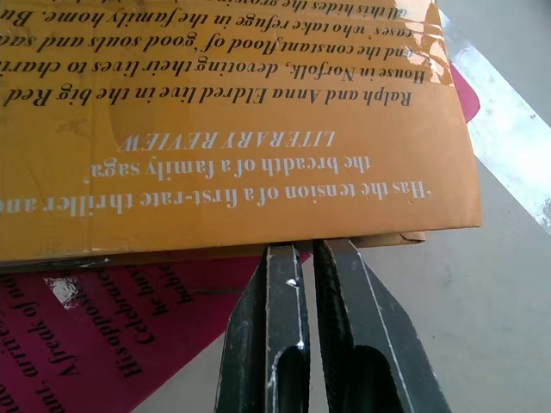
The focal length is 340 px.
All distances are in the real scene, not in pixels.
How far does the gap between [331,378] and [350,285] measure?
0.020 meters

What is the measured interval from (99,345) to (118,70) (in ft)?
0.266

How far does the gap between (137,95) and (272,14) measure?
0.165 feet

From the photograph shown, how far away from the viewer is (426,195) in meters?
0.099

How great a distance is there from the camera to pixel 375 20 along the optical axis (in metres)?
0.112

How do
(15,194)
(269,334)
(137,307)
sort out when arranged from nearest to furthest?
(269,334), (15,194), (137,307)

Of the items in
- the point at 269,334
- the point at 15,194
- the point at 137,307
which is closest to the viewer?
the point at 269,334

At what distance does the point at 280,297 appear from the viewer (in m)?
0.067

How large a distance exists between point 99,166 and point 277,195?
0.047 m

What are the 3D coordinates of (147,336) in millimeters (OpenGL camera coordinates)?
(-38, -40, -103)

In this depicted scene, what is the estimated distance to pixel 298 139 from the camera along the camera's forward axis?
9.6 centimetres

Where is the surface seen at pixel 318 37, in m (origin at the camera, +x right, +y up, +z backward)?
(0.015, 0.054, -0.107)

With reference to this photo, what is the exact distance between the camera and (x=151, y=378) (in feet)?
0.329

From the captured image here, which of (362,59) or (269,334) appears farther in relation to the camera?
(362,59)

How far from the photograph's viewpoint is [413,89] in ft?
0.355

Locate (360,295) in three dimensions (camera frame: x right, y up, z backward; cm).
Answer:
(1.8, -1.8, -6.8)

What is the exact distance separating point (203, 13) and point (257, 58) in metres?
0.022

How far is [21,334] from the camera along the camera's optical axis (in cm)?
9.8

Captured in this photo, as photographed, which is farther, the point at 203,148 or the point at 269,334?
the point at 203,148

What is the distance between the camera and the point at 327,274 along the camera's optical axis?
79 millimetres

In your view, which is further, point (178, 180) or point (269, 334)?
point (178, 180)

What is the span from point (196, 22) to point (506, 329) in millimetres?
171

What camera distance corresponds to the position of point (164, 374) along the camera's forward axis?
101mm
